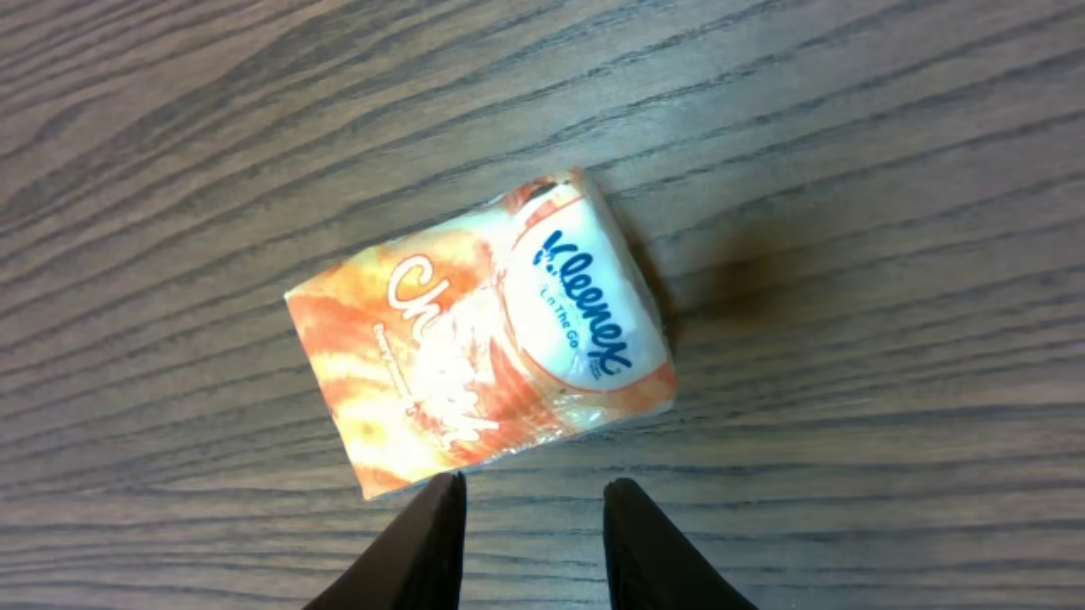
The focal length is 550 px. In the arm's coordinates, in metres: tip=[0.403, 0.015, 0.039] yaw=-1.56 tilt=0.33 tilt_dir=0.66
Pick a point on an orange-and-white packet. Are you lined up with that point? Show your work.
Orange-and-white packet: pixel (484, 344)
Going straight down, the gripper lands at: (557, 454)
Gap right in the image ≈ -0.014 m
Gap up in the image ≈ 0.024 m
Image right, in the arm's axes = (cos(yaw), sin(yaw)) = (cos(-1.56), sin(-1.56)) = (0.011, -1.000)
Image up, in the arm's axes = (-sin(yaw), cos(yaw)) = (1.000, 0.011)
Move = gap right · image right + gap up · image up = -0.014 · (0.011, -1.000) + 0.024 · (1.000, 0.011) = (0.024, 0.014) m
Target = tip + move = (0.403, 0.015) + (0.024, 0.014) = (0.427, 0.029) m
Length of the move = √(0.024² + 0.014²) = 0.028 m
Lined up (within 0.02 m)? 0.028 ≥ 0.02, so no
